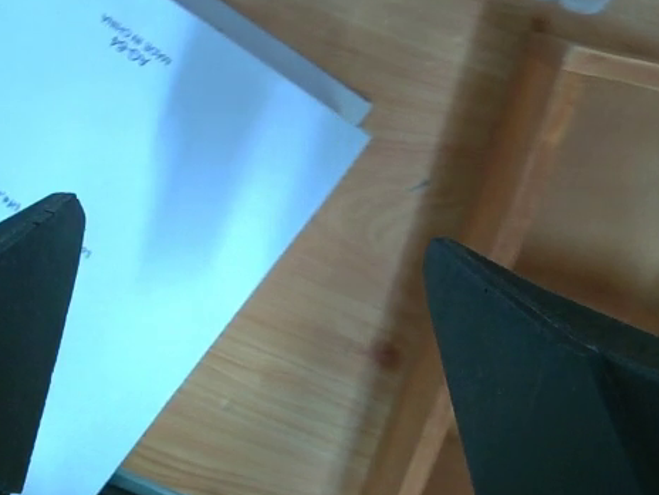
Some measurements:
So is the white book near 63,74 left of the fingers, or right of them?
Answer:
left
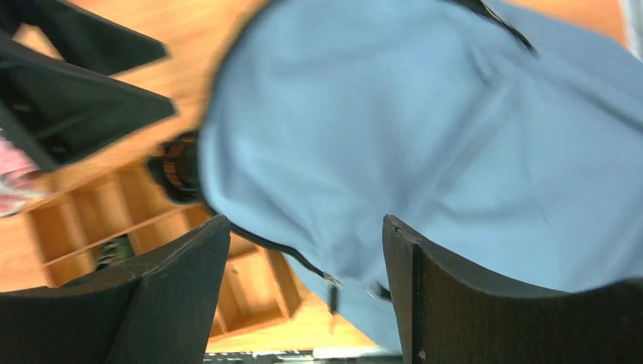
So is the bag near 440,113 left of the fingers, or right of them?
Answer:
right
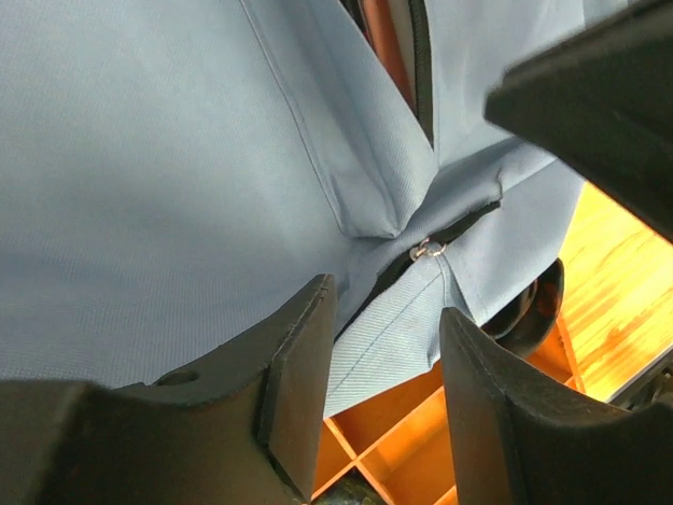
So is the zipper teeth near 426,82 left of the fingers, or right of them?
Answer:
right
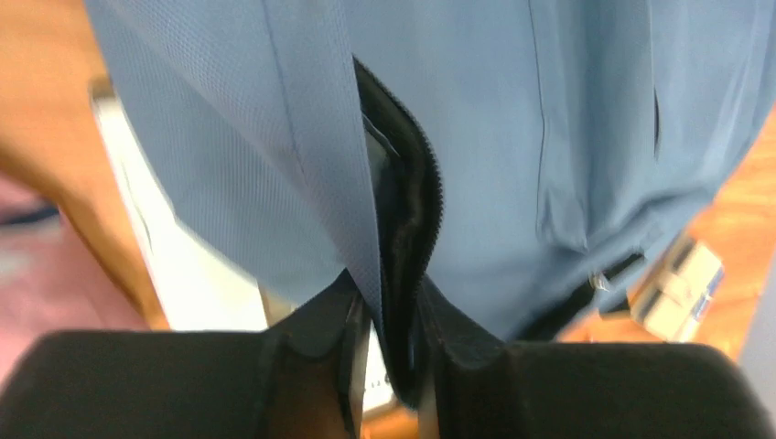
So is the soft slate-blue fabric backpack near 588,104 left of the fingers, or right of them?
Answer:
right
